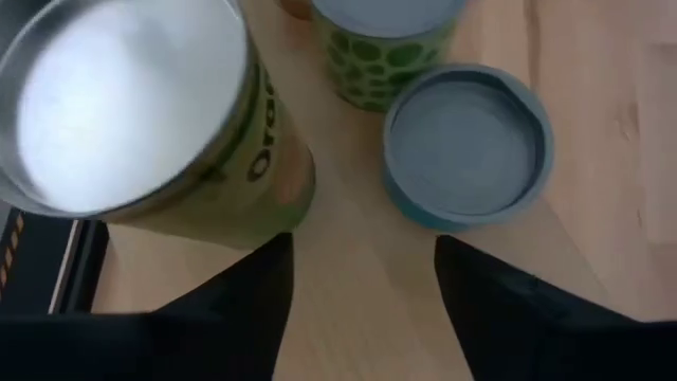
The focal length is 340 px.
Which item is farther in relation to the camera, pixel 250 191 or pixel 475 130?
pixel 475 130

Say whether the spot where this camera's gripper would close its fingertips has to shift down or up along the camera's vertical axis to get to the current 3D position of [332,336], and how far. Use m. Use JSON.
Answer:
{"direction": "down", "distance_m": 0.044}

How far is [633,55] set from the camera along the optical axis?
324mm

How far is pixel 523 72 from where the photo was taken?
1.075ft

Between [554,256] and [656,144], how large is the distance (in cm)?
25.3

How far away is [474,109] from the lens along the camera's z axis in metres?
0.143

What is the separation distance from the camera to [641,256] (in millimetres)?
284

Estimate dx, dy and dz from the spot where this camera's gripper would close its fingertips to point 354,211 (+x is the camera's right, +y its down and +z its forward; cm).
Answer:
(-0.3, -1.1, 5.4)

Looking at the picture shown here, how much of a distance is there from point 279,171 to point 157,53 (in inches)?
1.84

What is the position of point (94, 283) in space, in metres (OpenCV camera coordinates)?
(-0.227, 0.082, 0.313)

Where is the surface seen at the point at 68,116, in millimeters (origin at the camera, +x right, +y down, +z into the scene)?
(-59, -17, 73)

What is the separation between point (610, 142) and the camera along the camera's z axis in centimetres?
30.7

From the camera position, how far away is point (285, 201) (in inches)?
4.97

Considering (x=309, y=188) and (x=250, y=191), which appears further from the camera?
(x=309, y=188)

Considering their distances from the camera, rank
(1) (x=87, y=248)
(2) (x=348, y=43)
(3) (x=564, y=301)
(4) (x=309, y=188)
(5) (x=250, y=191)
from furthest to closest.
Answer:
(1) (x=87, y=248), (4) (x=309, y=188), (2) (x=348, y=43), (5) (x=250, y=191), (3) (x=564, y=301)

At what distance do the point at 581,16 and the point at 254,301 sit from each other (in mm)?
422

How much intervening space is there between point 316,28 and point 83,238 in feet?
1.003

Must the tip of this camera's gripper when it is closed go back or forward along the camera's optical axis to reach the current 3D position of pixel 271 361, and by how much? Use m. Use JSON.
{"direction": "back", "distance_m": 0.028}

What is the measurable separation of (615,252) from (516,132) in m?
0.229

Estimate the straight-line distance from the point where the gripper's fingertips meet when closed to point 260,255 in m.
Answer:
0.038

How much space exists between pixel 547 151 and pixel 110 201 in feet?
0.461

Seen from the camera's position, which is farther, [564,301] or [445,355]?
[445,355]

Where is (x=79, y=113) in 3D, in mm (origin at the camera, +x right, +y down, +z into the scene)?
(-56, -17, 72)

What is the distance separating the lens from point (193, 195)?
7.5cm

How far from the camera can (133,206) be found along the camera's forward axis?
67 mm

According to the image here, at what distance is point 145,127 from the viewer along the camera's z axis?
69mm

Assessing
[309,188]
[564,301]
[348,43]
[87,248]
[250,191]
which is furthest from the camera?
[87,248]
